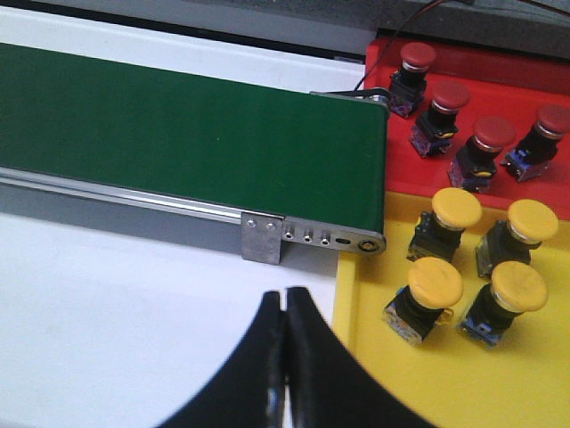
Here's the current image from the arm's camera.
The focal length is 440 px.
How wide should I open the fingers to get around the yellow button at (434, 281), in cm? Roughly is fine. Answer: 4 cm
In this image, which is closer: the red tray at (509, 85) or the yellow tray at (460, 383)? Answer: I'd say the yellow tray.
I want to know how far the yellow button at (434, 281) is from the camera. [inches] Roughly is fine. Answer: 12 in or so.
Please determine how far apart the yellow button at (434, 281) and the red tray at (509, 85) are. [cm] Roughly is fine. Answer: Straight line: 38 cm.
